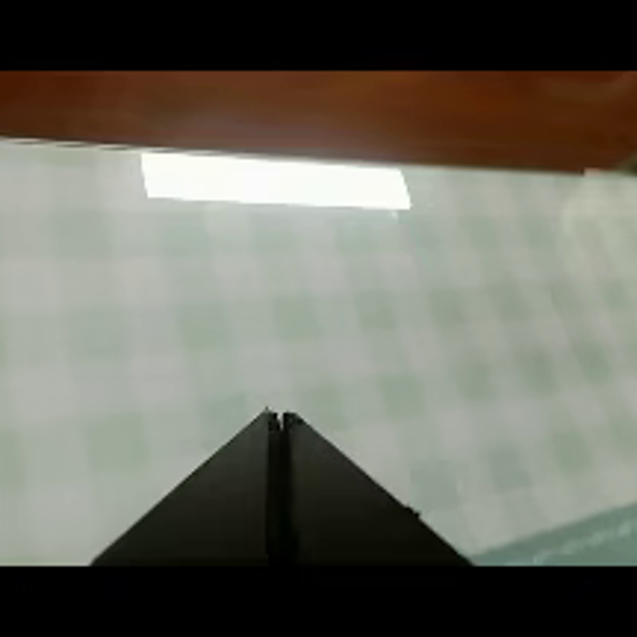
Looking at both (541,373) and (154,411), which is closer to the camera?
(154,411)

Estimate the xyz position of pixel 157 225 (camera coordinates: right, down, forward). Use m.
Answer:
(-0.120, -0.070, 0.529)

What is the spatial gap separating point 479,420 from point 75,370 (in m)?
0.325

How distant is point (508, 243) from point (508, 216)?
0.110ft

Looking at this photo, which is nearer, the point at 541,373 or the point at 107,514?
the point at 107,514

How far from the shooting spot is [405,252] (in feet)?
2.080

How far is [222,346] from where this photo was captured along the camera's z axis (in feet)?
1.680

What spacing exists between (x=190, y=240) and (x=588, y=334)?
400mm

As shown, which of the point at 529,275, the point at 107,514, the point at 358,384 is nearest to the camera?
the point at 107,514

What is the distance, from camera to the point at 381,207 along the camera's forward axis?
2.112ft

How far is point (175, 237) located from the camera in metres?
0.531

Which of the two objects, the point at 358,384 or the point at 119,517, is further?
the point at 358,384

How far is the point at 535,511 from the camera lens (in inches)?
22.67

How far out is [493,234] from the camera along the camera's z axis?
27.42 inches

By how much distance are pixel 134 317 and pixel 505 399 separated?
0.322 meters

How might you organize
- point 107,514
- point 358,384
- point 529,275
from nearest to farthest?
point 107,514
point 358,384
point 529,275

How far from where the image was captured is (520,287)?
68.2 centimetres

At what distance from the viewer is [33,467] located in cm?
42.1

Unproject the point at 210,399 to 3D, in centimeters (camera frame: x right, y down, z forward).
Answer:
(-7.5, 5.7, 49.1)

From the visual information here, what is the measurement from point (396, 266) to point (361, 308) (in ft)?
0.202

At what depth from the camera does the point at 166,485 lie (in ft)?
1.484

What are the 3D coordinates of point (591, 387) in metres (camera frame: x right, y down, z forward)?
(0.253, 0.064, 0.666)

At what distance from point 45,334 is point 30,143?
15.4 cm
